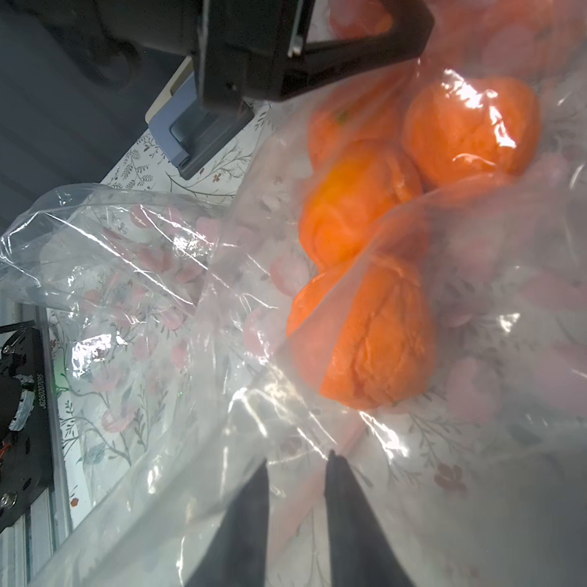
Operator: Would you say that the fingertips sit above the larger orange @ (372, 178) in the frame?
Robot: no
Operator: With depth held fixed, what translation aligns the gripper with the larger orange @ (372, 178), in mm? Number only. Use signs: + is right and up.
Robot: 36, 59
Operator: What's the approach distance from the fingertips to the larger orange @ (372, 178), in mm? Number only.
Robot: 118
